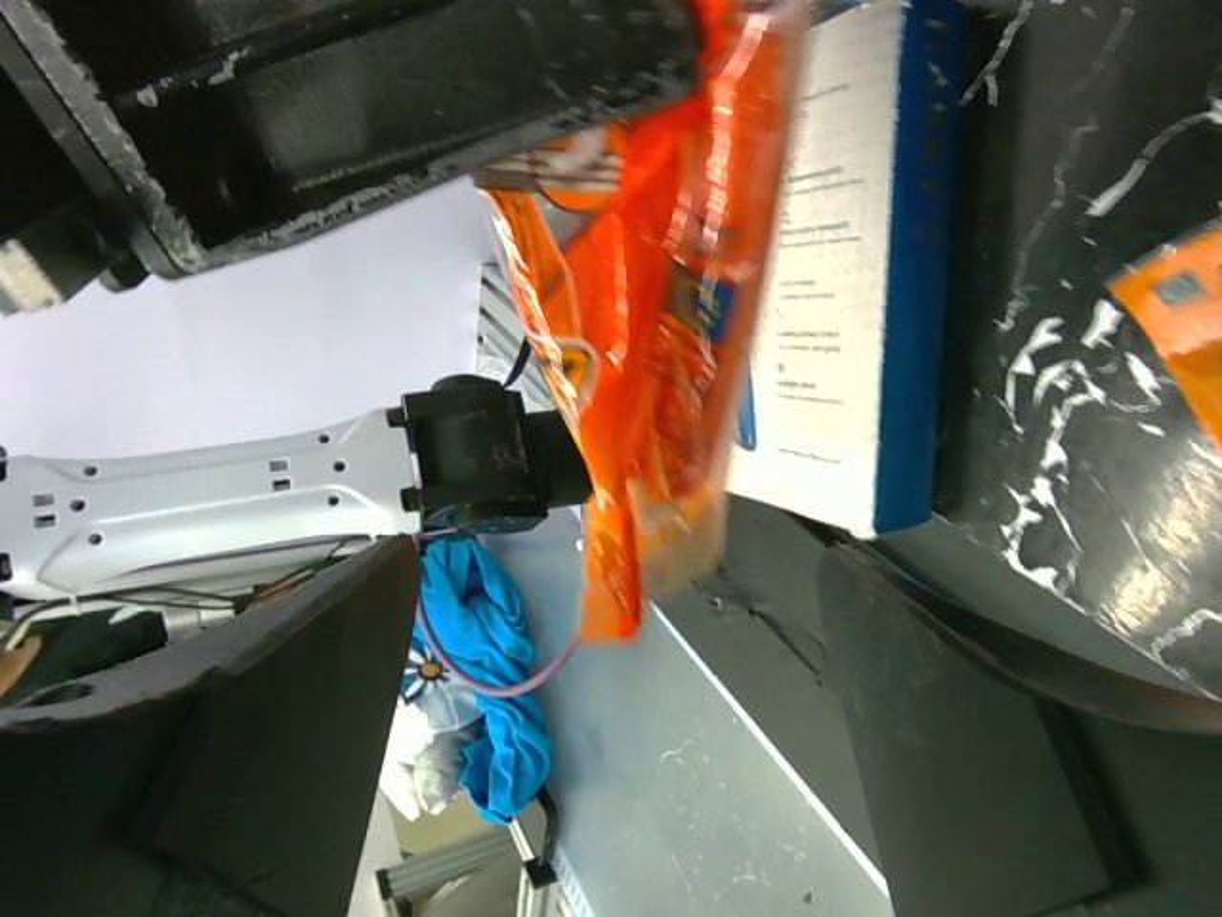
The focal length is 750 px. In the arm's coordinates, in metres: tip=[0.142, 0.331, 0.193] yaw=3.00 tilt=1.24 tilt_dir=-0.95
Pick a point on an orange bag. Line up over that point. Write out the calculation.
Orange bag: pixel (638, 230)
Where the gripper would land: (1129, 495)
Gap right in the image ≈ 0.028 m (as if seen from straight overhead; perspective puts the point's pixel left of the landing spot)
Gap up in the image ≈ 0.060 m
Image right, in the arm's axes = (cos(yaw), sin(yaw)) = (cos(3.00), sin(3.00)) = (-0.990, 0.141)
Image up, in the arm's axes = (-sin(yaw), cos(yaw)) = (-0.141, -0.990)
Move = gap right × image right + gap up × image up = 0.028 × (-0.990, 0.141) + 0.060 × (-0.141, -0.990) = (-0.036, -0.055) m
New position = tip + move = (0.142, 0.331) + (-0.036, -0.055) = (0.106, 0.276) m
Length of the move = √((-0.036)² + (-0.055)²) = 0.066 m
Lined up already (within 0.02 m)? 0.066 ≥ 0.02, so no
